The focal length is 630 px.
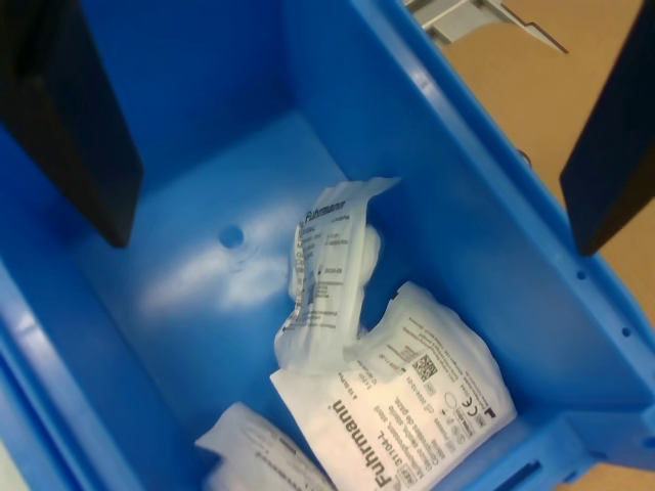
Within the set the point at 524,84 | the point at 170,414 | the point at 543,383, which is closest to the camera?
the point at 543,383

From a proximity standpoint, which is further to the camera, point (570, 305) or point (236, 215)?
point (236, 215)

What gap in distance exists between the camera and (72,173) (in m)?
0.097

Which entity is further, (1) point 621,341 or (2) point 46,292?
(2) point 46,292

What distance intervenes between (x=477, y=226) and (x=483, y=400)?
82 millimetres

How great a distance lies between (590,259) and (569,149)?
0.176 m

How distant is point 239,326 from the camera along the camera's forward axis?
285 mm

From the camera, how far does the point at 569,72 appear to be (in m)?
0.359

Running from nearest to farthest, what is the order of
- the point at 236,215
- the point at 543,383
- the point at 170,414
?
1. the point at 543,383
2. the point at 170,414
3. the point at 236,215

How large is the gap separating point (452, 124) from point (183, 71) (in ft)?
0.405

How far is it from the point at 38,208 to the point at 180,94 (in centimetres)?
7.8

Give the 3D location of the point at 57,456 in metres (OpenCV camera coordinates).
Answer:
(-0.069, 0.054, 0.161)

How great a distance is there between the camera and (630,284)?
308mm

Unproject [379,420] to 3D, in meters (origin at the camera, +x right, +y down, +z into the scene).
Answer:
(0.019, 0.067, 0.241)

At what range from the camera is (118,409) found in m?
0.192

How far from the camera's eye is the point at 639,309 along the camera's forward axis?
0.586 feet

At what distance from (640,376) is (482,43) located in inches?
9.68

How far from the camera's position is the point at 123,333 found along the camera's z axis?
282mm

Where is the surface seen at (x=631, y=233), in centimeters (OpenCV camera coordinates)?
(15.1, -0.5, 31.9)

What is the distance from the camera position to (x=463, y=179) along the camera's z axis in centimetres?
20.0

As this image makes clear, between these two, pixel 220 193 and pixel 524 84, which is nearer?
pixel 220 193

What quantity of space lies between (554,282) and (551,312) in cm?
1.5

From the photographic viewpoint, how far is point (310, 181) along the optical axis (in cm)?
30.9
